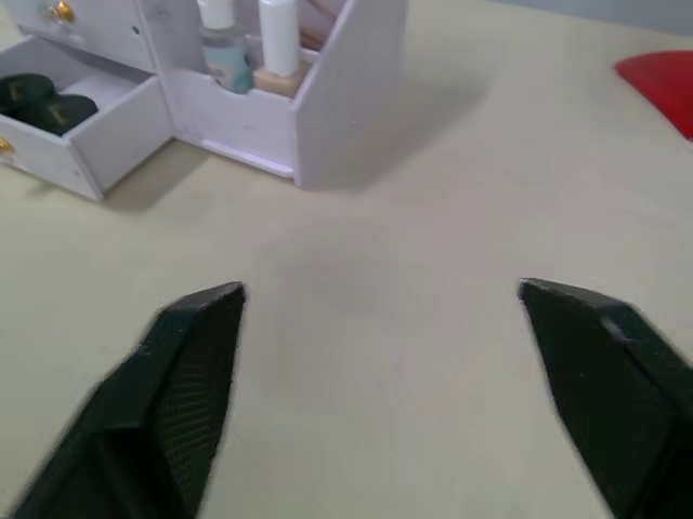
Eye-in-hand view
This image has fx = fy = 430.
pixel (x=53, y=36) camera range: 33.8 cm
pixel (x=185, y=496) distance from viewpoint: 6.6 cm
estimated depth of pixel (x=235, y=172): 34.8 cm
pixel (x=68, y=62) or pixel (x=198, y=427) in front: Pixel (x=198, y=427)
